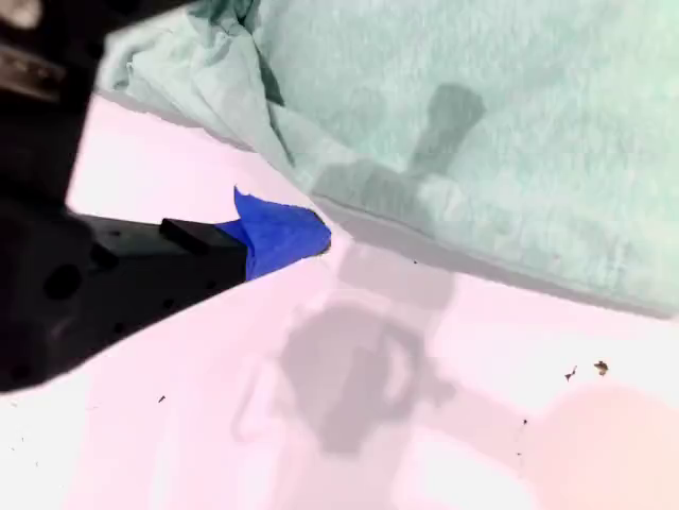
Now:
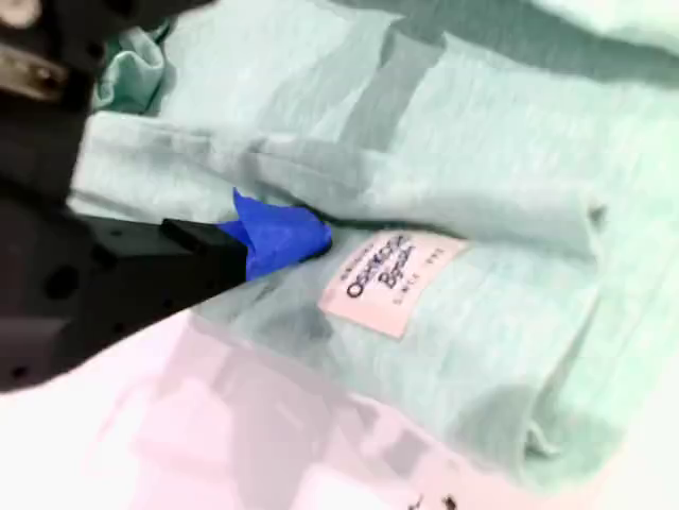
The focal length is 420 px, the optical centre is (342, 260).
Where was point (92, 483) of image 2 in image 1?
[269, 432]
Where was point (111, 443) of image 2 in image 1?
[275, 398]
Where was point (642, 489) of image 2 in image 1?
out of view
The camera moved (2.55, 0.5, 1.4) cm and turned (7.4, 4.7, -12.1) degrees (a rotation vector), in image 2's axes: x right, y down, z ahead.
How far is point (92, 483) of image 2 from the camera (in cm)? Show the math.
Match in image 1: (269, 432)
Lens distortion: small
Without the rotation = (269, 432) rotated by (-7.4, -4.7, 12.1) degrees = (184, 478)
Parallax in x = 184 - 92 = 92 px
Pixels from centre = 184 - 342 = -158 px
Depth = (focal length * move right - pixels from centre * move ahead) / parallax = (420 * 2.55 - (-158) * 1.4) / 92 = (1071 - (-221.2)) / 92 = 1292.2 / 92 = 14.0 cm
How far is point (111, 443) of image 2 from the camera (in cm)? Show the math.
Match in image 1: (275, 398)
Lens distortion: small
Without the rotation = (275, 398) rotated by (-7.4, -4.7, 12.1) degrees = (199, 442)
Parallax in x = 199 - 111 = 88 px
Pixels from centre = 199 - 342 = -143 px
Depth = (focal length * move right - pixels from centre * move ahead) / parallax = (420 * 2.55 - (-143) * 1.4) / 88 = (1071 - (-200.2)) / 88 = 1271.2 / 88 = 14.4 cm
